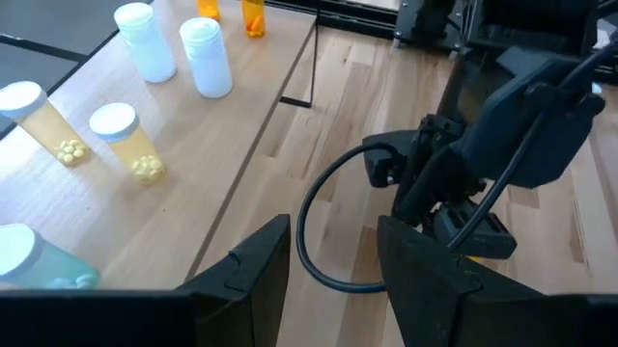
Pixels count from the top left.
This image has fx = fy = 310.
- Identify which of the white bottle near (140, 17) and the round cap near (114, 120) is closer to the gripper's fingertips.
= round cap
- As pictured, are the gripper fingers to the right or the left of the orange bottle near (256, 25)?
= right
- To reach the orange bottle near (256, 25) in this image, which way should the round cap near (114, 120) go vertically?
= up
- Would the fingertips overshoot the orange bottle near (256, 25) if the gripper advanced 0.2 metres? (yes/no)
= no
